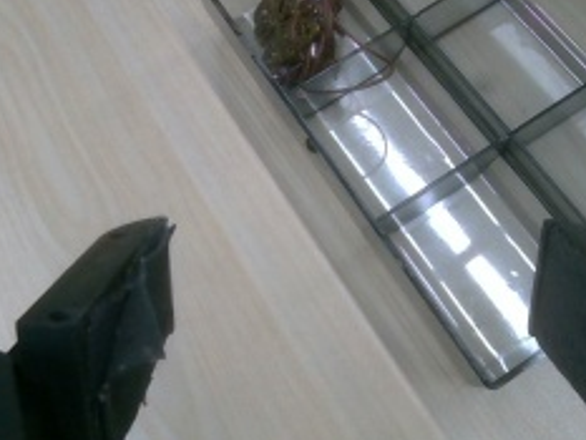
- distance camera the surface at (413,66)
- about 0.224 metres
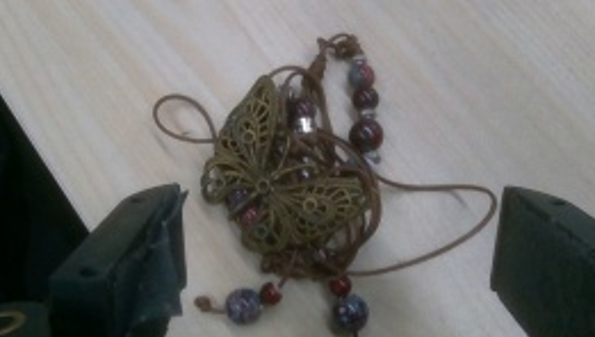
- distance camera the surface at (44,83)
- about 0.152 metres
